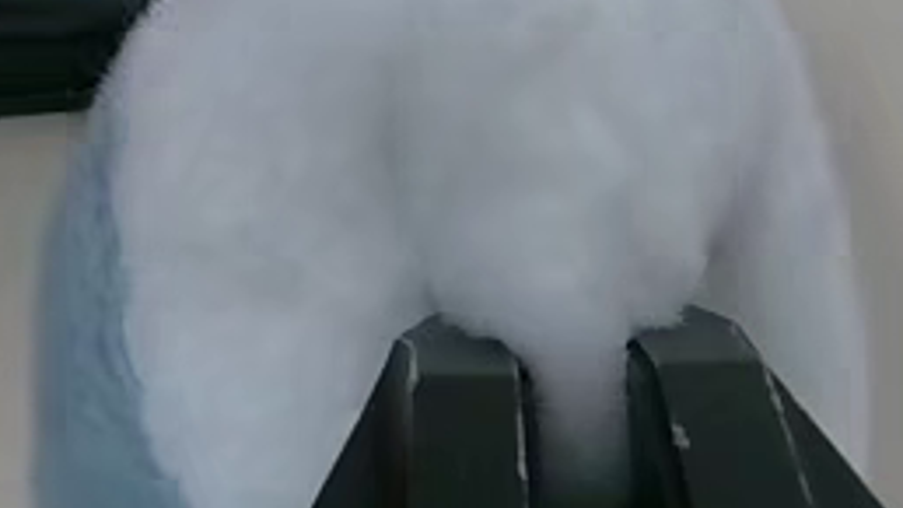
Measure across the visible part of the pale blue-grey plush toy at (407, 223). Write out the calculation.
Physical span: about 6.0 cm
Endpoints: (39, 338), (811, 98)
Apparent span = sqrt((811 - 39)^2 + (338 - 98)^2) = 808 px
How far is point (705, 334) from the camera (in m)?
0.086
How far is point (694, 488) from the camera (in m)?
0.071
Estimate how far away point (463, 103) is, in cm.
9.1
